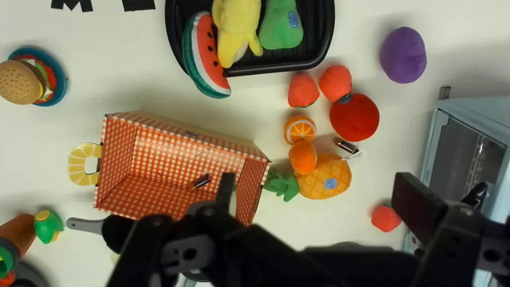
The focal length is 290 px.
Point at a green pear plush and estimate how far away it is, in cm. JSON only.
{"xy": [281, 26], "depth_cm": 41.4}
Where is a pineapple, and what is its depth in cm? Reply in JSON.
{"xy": [324, 179], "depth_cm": 50.2}
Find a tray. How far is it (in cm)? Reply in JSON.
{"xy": [275, 68], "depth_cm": 47.5}
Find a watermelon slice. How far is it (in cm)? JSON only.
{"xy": [204, 56], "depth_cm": 42.8}
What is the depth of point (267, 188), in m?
0.563
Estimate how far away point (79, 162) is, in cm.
44.7
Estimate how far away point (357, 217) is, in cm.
63.4
